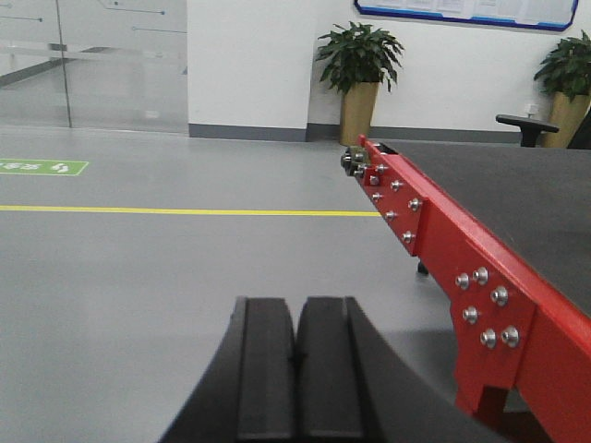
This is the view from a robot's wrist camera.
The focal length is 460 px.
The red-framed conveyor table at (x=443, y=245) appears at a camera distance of 0.630 metres.
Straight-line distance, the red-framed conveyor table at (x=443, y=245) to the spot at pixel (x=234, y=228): 1.698 metres.
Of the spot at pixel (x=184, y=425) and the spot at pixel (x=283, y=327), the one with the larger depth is the spot at pixel (x=283, y=327).
